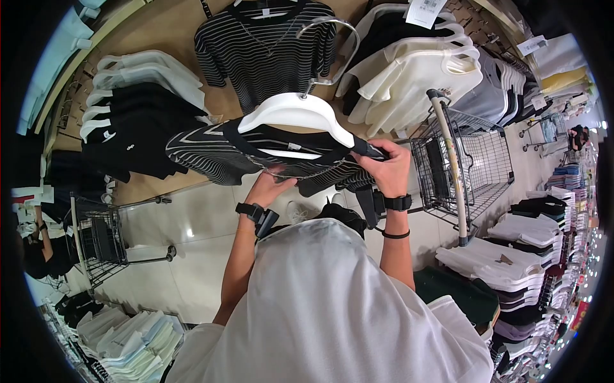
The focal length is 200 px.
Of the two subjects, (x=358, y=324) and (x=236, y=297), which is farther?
(x=236, y=297)

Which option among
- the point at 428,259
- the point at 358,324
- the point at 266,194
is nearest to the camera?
the point at 358,324

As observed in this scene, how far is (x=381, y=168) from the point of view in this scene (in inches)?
11.70

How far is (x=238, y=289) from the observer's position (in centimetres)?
31.2

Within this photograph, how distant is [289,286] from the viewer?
0.26m

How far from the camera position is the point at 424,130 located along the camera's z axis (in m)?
0.83

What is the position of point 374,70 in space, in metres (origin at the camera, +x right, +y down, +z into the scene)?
(0.226, -0.421, 0.593)

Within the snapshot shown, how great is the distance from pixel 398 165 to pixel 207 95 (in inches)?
37.70

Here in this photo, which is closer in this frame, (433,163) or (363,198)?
(363,198)

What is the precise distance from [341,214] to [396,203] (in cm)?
29.5

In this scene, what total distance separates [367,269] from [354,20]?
2.784ft

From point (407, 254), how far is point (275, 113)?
33.9cm

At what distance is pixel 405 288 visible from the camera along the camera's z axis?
0.26 meters

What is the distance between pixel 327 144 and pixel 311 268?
0.20 meters

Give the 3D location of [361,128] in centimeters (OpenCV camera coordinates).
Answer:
(36.7, -43.7, 139.0)

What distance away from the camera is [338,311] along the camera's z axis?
8.21 inches

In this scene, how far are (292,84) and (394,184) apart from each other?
764mm

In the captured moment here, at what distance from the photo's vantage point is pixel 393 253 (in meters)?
0.34

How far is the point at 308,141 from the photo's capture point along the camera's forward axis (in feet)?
1.01

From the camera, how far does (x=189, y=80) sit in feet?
1.86

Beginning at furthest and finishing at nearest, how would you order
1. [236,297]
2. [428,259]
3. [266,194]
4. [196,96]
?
[428,259] > [196,96] > [266,194] > [236,297]

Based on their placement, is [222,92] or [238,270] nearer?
[238,270]

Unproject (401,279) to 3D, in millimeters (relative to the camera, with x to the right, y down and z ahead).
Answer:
(176, 184, 329)
